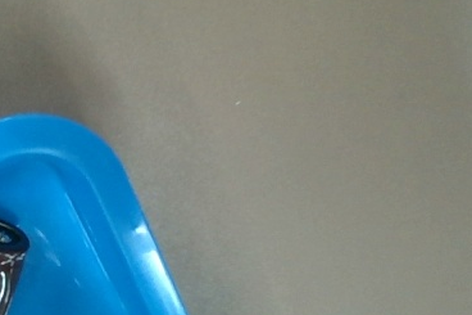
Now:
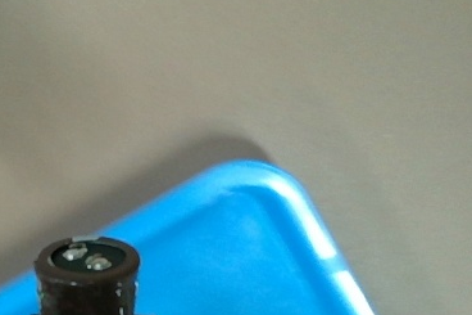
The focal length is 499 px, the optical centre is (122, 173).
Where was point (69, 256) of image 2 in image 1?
moved
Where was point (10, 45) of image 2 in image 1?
out of view
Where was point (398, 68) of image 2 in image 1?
[263, 16]
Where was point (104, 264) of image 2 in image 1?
moved
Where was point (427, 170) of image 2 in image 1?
[280, 155]
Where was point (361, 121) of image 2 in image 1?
[210, 82]
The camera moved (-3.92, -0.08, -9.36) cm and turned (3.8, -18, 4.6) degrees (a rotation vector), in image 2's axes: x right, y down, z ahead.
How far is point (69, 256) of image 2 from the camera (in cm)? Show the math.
Match in image 1: it moved, so can't triangulate
Estimated depth ≈ 14.0 cm
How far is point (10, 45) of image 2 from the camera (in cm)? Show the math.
Match in image 1: out of view, so can't triangulate
Estimated depth ≈ 28.7 cm
